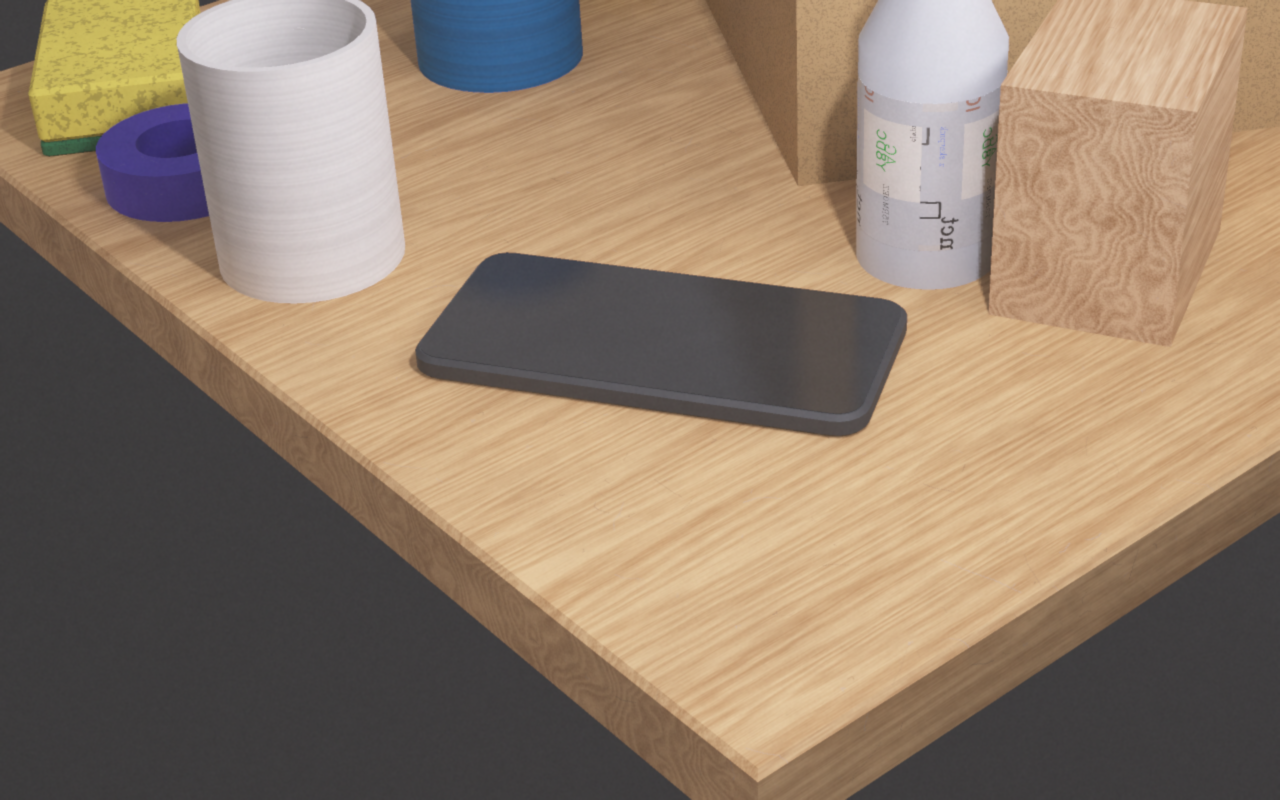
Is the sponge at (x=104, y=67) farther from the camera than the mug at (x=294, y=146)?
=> yes
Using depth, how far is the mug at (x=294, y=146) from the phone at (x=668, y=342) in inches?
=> 5.5 in
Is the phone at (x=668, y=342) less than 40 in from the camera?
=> yes
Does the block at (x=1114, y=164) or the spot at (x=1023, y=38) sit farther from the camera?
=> the spot at (x=1023, y=38)
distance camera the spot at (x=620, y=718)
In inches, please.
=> 21.7 in
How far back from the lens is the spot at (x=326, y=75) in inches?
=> 26.1 in
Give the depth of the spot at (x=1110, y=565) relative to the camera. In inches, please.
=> 22.5 in
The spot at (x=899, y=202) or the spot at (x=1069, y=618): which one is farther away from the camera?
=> the spot at (x=899, y=202)
